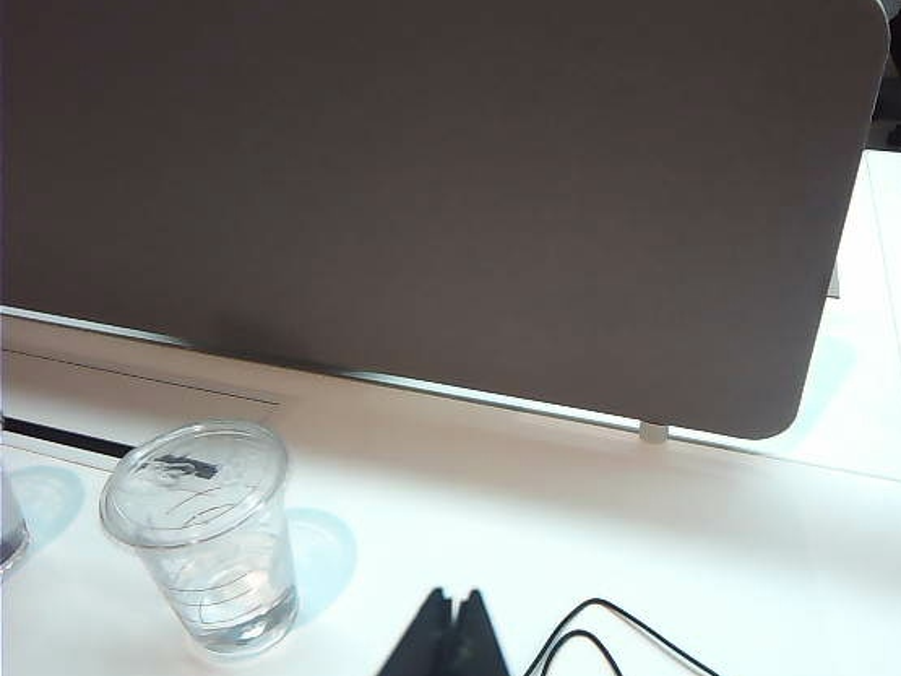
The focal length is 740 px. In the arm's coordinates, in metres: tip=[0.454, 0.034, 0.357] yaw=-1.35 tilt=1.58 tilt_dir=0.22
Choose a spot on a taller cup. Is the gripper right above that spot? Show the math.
Taller cup: at (203, 533)
Going straight down, the gripper lands: below the image
Gap right in the image: about -0.159 m
Gap up in the image: about 0.206 m
Image right, in the arm's axes = (cos(yaw), sin(yaw)) = (cos(-1.35), sin(-1.35)) = (0.219, -0.976)
Image up, in the arm's axes = (-sin(yaw), cos(yaw)) = (0.976, 0.219)
Move = gap right * image right + gap up * image up = -0.159 * (0.219, -0.976) + 0.206 * (0.976, 0.219) = (0.166, 0.200) m
New position = tip + move = (0.454, 0.034) + (0.166, 0.200) = (0.620, 0.234) m
Length of the move = sqrt(0.166^2 + 0.200^2) = 0.260 m
Lined up (within 0.02 m)? 0.260 >= 0.02, so no
